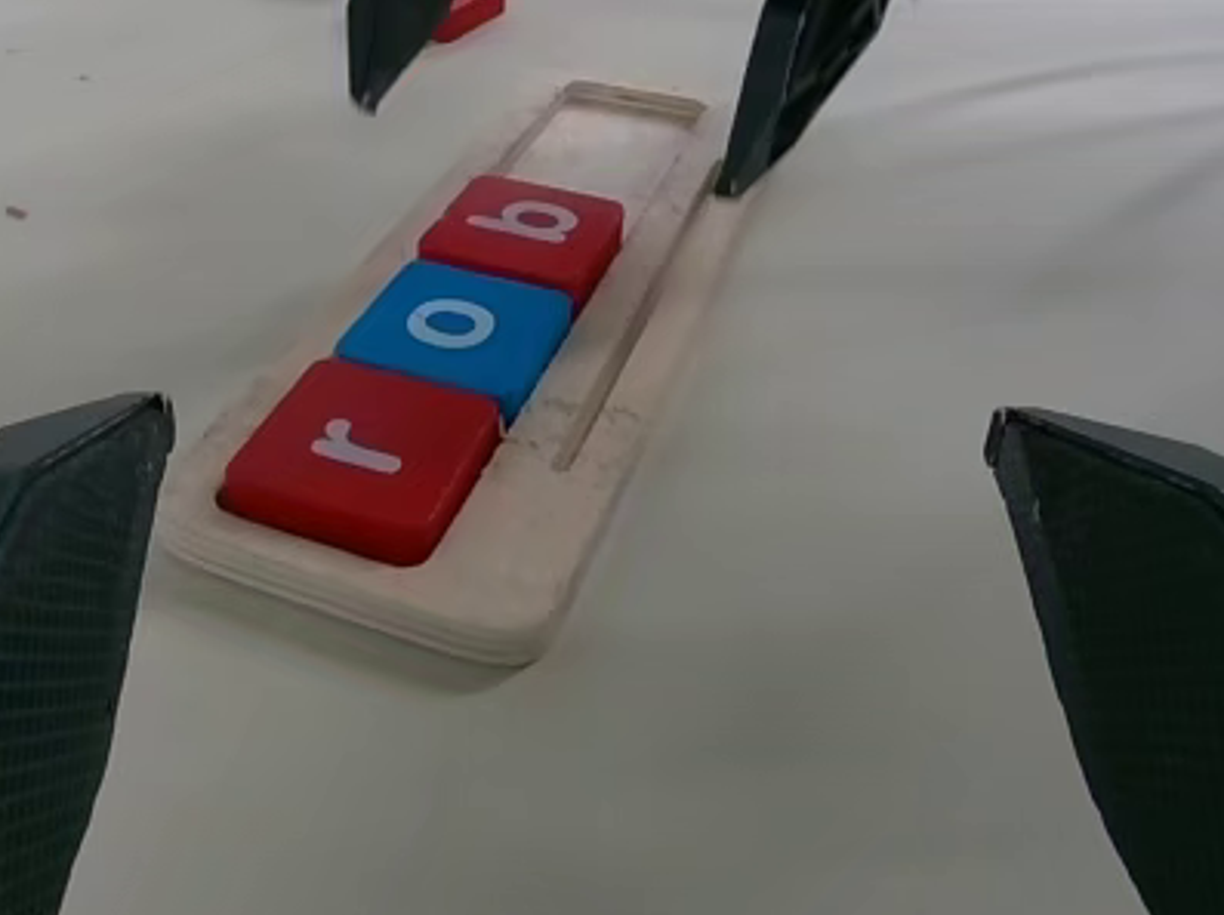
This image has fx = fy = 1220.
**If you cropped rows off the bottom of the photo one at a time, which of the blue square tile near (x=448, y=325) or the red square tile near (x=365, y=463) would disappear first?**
The red square tile.

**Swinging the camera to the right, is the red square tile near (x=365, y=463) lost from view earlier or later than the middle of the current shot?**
Earlier.

